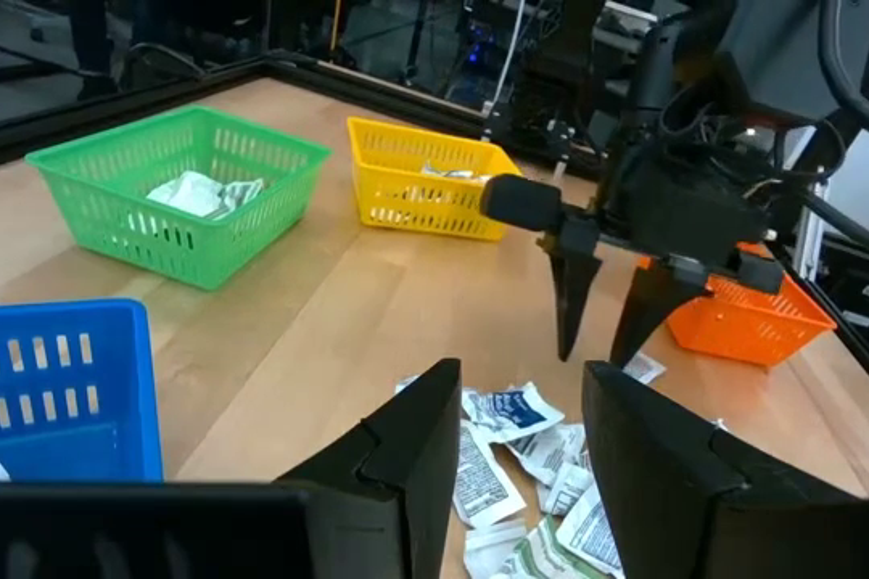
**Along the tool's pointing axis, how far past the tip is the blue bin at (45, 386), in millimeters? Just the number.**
83

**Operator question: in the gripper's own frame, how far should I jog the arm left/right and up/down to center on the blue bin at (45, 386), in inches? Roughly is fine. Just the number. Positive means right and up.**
[-7, -2]

